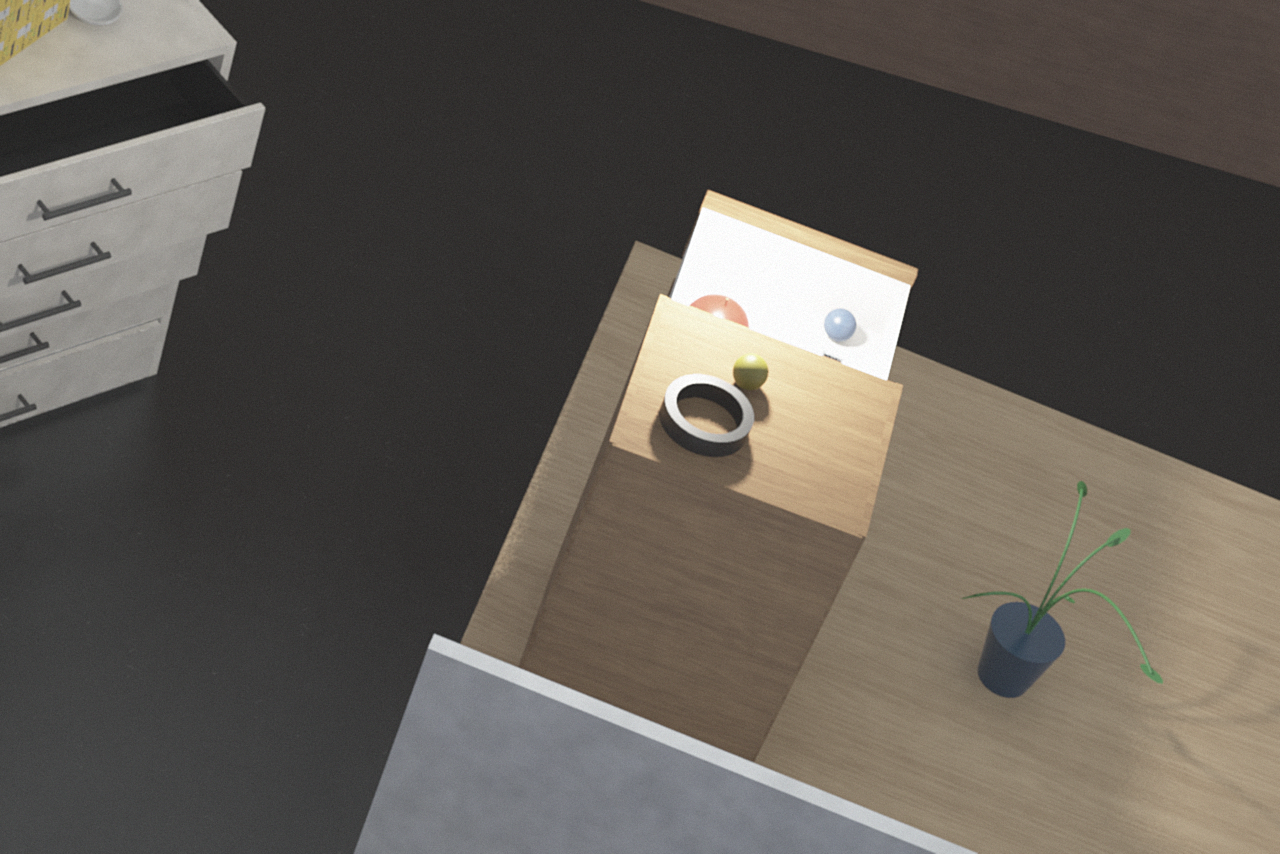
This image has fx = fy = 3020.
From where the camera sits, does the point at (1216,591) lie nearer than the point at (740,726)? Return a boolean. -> false
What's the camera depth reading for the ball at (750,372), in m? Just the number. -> 3.3
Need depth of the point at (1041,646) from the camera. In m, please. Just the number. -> 3.7
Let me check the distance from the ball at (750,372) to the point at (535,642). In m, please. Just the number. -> 0.4
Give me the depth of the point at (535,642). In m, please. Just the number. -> 3.4
